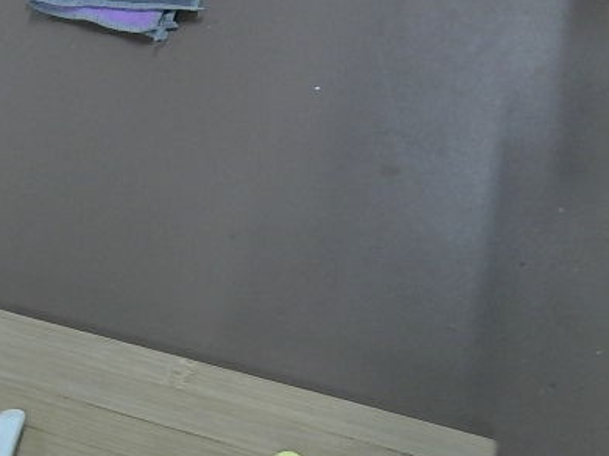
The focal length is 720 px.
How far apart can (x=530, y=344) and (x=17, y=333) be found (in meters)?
0.315

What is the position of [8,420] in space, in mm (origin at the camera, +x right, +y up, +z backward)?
(-174, -114, -417)

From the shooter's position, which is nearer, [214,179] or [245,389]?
[245,389]

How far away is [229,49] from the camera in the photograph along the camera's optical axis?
52.9cm

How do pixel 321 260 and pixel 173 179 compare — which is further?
pixel 173 179

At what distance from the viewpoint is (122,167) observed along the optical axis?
0.503 meters

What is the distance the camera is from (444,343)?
0.432m

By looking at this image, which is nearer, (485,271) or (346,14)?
(485,271)

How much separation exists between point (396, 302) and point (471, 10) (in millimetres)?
221

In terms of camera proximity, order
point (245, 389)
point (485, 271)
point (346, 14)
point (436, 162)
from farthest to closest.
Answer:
point (346, 14) > point (436, 162) > point (485, 271) > point (245, 389)

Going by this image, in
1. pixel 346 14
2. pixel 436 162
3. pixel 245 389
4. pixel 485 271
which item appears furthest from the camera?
pixel 346 14

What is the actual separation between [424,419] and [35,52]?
15.29 inches

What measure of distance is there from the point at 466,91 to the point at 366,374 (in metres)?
0.205

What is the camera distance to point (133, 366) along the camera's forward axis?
1.415 ft

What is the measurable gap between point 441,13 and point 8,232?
33.8cm

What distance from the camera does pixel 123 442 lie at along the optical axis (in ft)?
1.358

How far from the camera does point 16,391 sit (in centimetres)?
43.3

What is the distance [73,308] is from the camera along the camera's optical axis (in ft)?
1.533

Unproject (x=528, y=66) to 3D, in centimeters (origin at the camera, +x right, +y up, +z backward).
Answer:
(15.2, 10.9, -49.6)

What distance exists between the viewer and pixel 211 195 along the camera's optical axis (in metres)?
0.487

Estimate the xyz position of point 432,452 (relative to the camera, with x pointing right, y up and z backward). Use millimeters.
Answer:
(71, -124, -393)

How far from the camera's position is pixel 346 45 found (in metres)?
0.519
